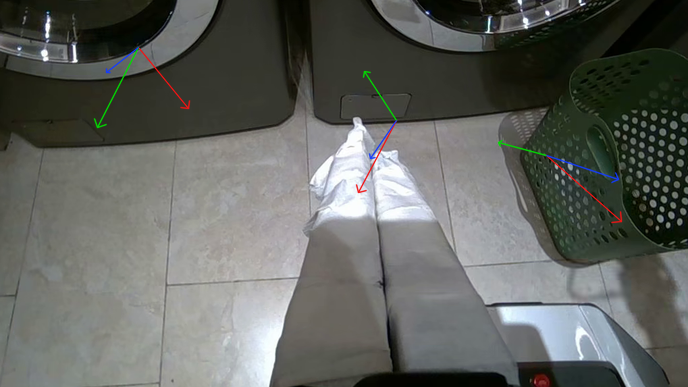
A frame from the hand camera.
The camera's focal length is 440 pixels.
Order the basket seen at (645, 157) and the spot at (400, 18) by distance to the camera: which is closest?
The spot at (400, 18)

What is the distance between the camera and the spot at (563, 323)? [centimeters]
Approx. 76.9 cm

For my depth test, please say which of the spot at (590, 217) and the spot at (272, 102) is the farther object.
The spot at (272, 102)

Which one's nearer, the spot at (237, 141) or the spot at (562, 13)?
The spot at (562, 13)

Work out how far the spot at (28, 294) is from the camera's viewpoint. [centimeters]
Approx. 99.7 cm

